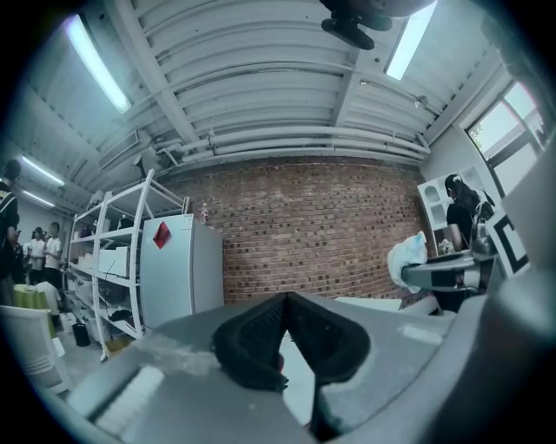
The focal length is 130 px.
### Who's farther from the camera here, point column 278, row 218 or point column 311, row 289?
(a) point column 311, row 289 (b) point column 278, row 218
(b)

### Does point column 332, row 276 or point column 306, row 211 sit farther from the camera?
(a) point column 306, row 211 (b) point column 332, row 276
(a)

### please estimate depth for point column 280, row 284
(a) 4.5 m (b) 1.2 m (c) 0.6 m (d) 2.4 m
(b)

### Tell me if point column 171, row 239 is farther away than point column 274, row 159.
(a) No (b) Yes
(a)

